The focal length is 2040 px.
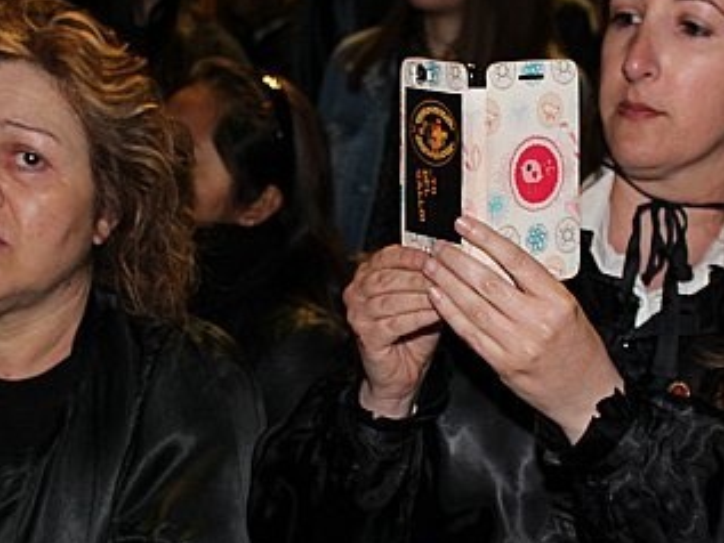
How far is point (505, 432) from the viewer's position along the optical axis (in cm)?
287

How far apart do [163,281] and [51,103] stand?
1.18ft

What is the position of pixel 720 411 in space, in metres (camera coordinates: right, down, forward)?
(0.49, 0.19, 2.77)

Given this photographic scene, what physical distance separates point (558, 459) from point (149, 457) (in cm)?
76

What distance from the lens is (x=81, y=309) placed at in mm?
3288

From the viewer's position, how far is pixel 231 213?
13.7ft

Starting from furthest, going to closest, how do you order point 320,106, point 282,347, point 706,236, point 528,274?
point 320,106
point 282,347
point 706,236
point 528,274

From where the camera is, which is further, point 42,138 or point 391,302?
point 42,138

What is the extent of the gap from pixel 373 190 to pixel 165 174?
2068mm

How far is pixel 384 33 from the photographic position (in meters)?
5.57

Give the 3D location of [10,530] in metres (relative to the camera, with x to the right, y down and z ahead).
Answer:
(-0.52, 0.39, 3.05)

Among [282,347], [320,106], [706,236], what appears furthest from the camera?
[320,106]

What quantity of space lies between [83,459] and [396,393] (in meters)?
0.57

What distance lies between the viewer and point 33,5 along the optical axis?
3.35 meters

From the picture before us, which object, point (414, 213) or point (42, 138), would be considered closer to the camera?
point (414, 213)

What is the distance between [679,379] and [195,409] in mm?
770

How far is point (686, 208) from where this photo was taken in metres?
3.01

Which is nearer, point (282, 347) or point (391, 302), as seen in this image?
point (391, 302)

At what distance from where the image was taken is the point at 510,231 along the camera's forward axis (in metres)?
2.58

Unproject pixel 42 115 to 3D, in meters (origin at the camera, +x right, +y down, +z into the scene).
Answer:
(-0.50, -0.24, 3.20)

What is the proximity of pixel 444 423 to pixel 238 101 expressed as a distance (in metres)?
1.53

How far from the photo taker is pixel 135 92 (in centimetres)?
333

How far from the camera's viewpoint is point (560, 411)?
258cm
